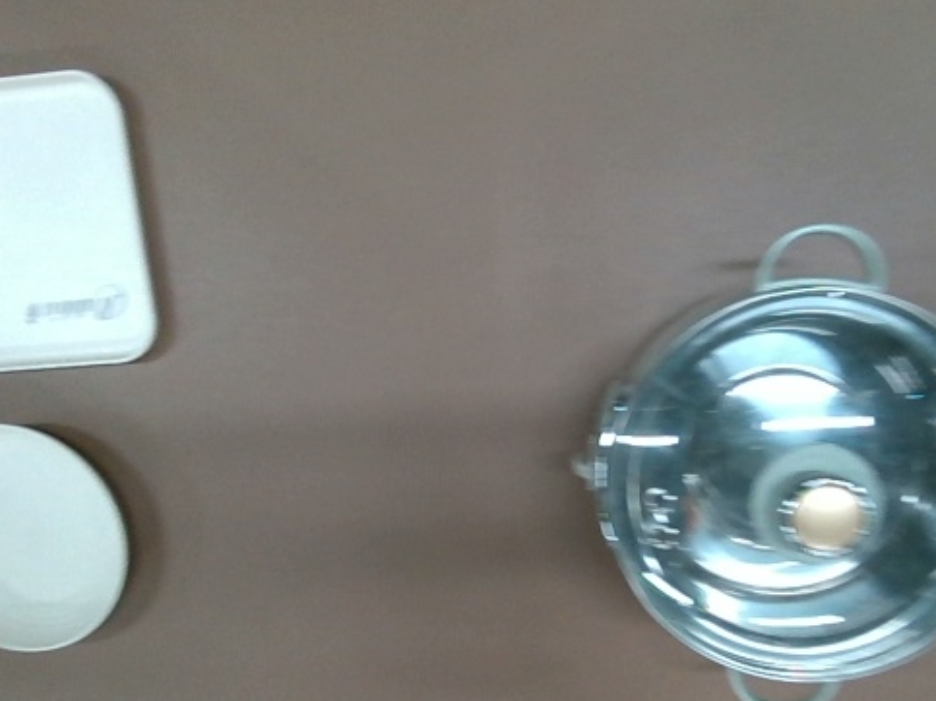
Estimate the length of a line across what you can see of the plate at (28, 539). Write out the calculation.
Real size ~ 19.1 cm
Edge pixels: (39, 432), (39, 651)
Size in the image = 651 - 432 = 219 px
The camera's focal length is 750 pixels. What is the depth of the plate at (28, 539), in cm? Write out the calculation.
Depth = focal length * real size / size in the image = 750 * 19.1 / 219 = 65.4 cm
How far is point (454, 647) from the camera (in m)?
0.63
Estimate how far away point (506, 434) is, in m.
0.59
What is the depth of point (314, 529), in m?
0.62
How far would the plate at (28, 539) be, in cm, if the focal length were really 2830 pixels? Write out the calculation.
Depth = focal length * real size / size in the image = 2830 * 19.1 / 219 = 246.8 cm
